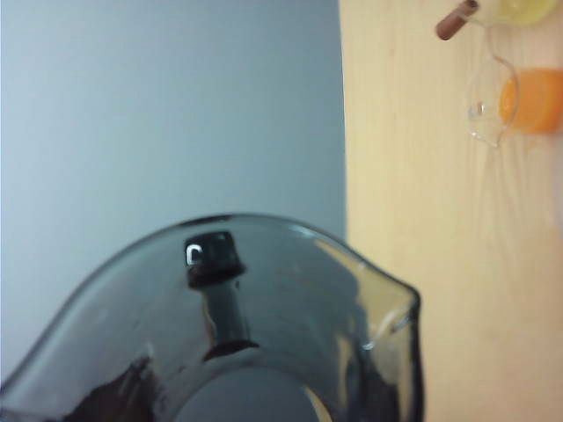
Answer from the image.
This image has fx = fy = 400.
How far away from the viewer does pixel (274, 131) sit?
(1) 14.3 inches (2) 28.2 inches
(2) 28.2 inches
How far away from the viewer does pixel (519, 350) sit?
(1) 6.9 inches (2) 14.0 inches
(2) 14.0 inches
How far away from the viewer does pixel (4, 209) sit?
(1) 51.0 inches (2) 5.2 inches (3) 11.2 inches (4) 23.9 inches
(4) 23.9 inches
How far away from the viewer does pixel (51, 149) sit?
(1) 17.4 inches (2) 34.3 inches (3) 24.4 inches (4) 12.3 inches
(3) 24.4 inches
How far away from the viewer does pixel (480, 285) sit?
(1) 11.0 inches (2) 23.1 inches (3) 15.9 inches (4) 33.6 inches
(3) 15.9 inches
